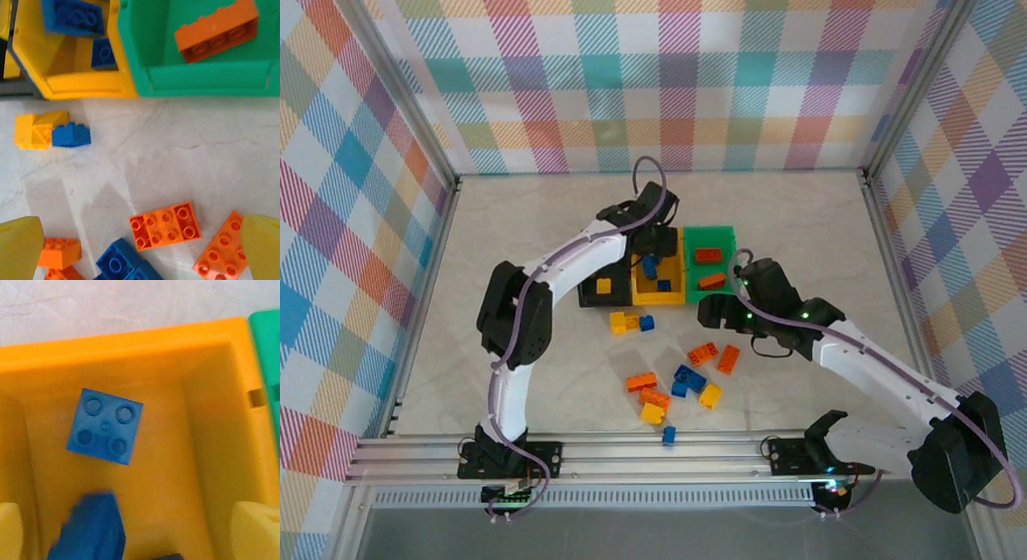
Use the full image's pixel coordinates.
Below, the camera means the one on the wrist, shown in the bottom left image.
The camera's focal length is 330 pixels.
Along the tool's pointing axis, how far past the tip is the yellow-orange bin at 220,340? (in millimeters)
Roughly 62 millimetres.
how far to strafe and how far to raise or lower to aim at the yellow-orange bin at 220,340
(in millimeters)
Right: 39 millimetres / up: 34 millimetres.
